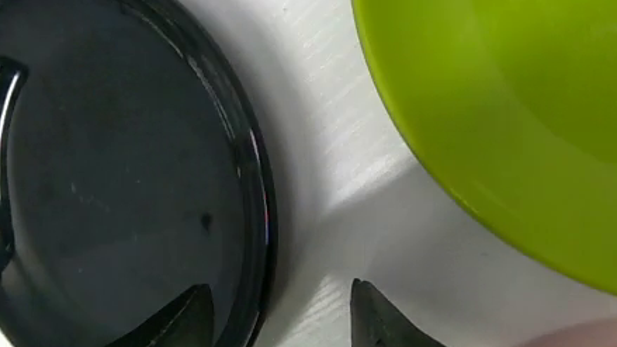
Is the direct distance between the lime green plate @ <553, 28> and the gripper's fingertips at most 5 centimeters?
No

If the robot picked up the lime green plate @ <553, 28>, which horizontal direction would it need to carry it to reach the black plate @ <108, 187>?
Left

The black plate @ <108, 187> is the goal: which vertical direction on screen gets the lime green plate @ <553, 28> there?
Down

